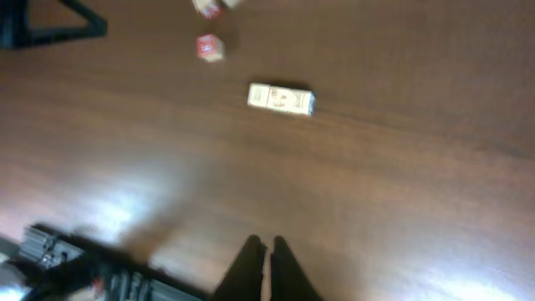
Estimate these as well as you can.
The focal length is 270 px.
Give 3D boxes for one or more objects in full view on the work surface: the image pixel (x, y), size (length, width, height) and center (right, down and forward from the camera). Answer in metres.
1. red and white cube: [210, 48], [0.035, 0.033, 0.032], [-0.092, -0.166, 0.442] m

